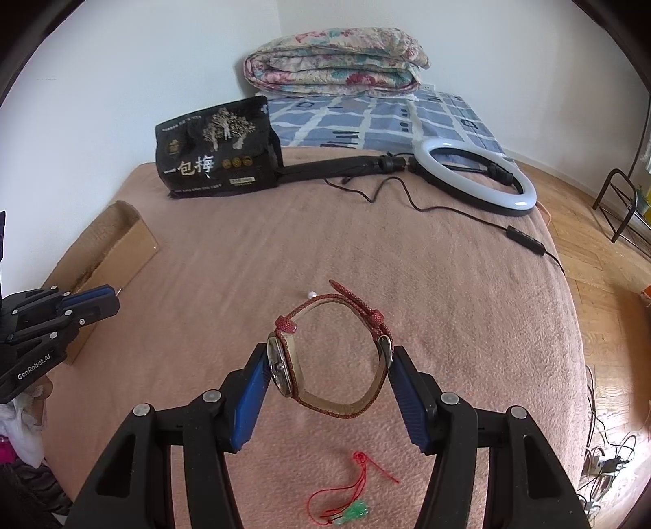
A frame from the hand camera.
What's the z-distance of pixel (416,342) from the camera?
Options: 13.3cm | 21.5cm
21.5cm
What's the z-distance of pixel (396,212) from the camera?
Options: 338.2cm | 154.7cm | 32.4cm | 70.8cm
32.4cm
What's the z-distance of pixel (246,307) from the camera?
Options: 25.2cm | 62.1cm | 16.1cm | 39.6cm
25.2cm
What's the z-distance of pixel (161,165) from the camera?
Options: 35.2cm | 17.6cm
35.2cm
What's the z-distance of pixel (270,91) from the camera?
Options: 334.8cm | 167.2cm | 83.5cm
83.5cm
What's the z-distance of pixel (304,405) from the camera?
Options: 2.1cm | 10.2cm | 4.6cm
10.2cm
